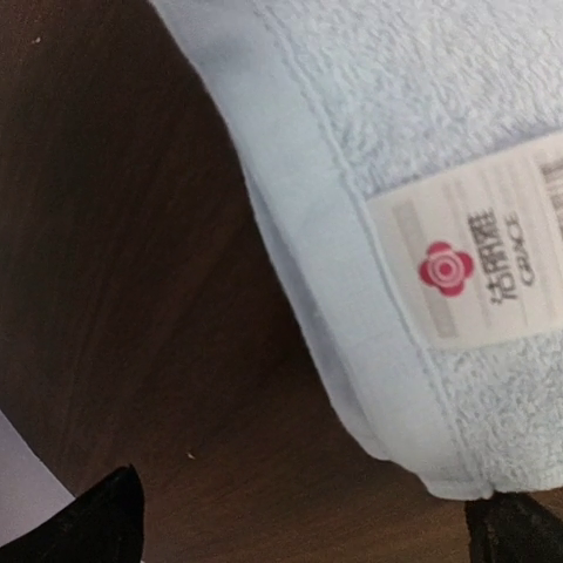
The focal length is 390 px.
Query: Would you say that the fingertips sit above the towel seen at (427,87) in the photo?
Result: no
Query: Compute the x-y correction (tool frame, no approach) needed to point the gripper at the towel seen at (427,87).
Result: right by 18mm, up by 94mm
